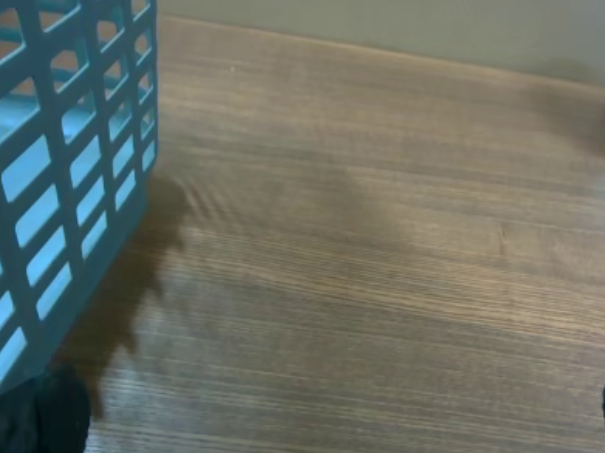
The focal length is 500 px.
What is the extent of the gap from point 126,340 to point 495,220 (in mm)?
260

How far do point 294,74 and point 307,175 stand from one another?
169mm

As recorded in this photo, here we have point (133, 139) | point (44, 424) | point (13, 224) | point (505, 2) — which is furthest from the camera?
point (505, 2)

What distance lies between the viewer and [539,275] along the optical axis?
1.061 ft

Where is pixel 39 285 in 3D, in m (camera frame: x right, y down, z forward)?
(-0.106, 0.024, 0.214)

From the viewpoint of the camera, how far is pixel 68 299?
25.2 centimetres

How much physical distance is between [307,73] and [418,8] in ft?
0.501

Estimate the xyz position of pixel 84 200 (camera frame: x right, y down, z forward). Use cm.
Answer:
(-10.4, -1.3, 25.1)

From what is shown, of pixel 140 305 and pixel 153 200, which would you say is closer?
pixel 140 305

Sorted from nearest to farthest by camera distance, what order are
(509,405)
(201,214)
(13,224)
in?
(13,224), (509,405), (201,214)

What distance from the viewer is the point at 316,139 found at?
1.406ft

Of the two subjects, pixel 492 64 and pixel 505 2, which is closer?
pixel 505 2

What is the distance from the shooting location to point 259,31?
59.1 cm

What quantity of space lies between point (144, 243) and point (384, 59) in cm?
35.8

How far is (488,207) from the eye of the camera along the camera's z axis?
373mm

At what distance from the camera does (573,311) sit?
0.302m

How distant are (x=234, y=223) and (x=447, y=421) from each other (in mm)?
184

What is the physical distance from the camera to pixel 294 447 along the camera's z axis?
238 millimetres

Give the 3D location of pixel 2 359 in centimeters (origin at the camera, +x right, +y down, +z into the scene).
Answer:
(-11.3, 5.0, 20.1)

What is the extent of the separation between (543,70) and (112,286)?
516 millimetres

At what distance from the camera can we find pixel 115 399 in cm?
25.2

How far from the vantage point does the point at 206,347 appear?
0.275 metres

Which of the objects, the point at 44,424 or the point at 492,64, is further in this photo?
the point at 492,64
